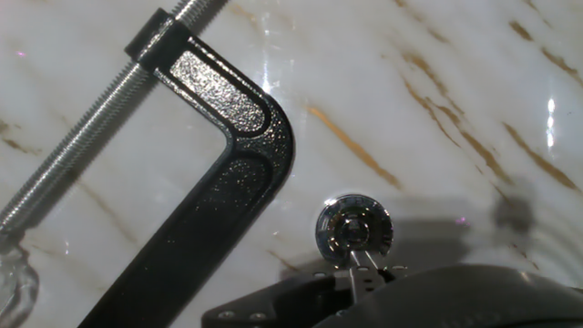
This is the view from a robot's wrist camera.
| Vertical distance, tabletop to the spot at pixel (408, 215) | 0 mm |
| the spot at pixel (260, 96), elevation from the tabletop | 15 mm |
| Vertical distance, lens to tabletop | 293 mm |
